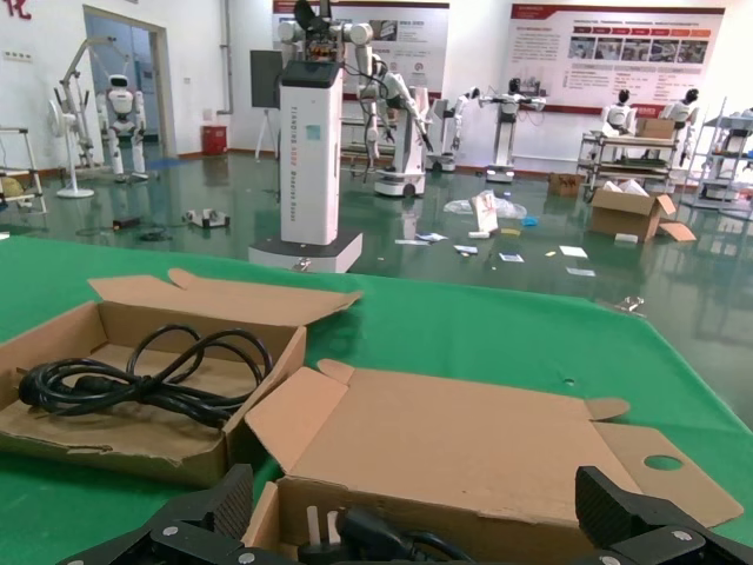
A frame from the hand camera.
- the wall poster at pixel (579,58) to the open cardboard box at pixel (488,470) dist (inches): 279.1
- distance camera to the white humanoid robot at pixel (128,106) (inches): 201.8
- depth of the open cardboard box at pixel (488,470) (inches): 12.7
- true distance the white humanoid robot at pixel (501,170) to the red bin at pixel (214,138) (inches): 164.7
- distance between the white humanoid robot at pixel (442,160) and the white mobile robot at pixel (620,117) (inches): 93.3
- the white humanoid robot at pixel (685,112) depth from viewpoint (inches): 219.9
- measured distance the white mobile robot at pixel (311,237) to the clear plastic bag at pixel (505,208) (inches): 119.9
